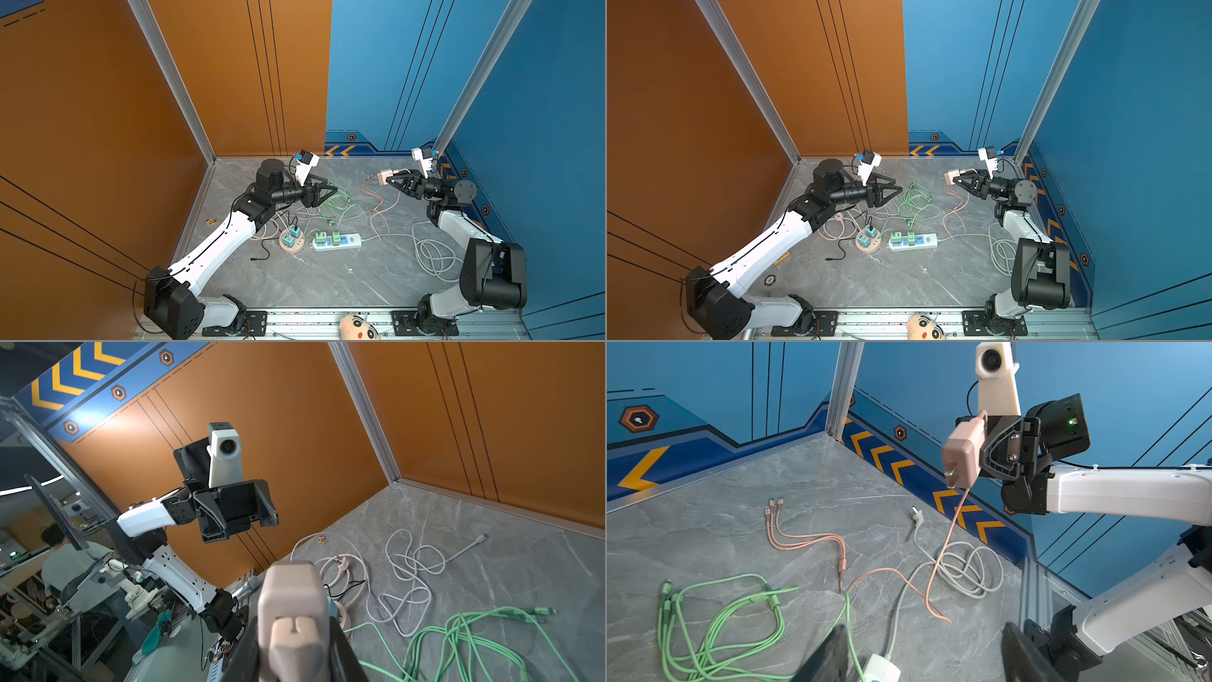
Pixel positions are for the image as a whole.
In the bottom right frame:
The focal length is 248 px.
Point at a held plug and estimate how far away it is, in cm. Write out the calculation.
Location: (963, 454)
Opposite edges: (956, 488), (966, 422)
Size in pixels = sqrt((966 - 956)**2 + (488 - 422)**2) = 67 px
Actual size ~ 5.7 cm
Depth = focal length * actual size / size in pixels = 248 * 5.7 / 67 = 21.1 cm
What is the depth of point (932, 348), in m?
0.634
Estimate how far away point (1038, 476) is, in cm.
34.8
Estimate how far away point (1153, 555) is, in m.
0.633
